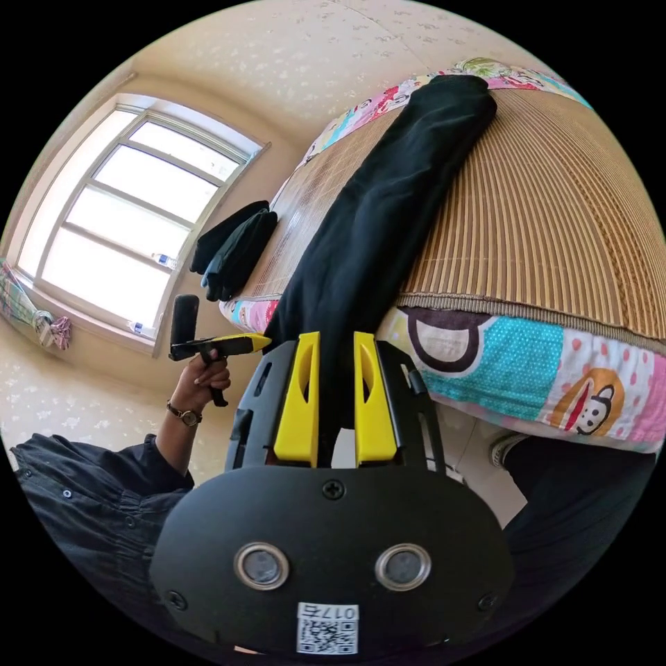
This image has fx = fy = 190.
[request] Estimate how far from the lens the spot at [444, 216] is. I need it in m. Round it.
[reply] Approximately 0.16m
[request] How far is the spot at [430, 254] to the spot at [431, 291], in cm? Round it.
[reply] Approximately 4cm
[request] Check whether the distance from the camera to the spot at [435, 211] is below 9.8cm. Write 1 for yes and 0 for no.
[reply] 0
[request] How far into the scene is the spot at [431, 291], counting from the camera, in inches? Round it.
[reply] Approximately 6in
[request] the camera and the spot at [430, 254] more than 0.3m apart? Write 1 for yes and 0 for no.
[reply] 0
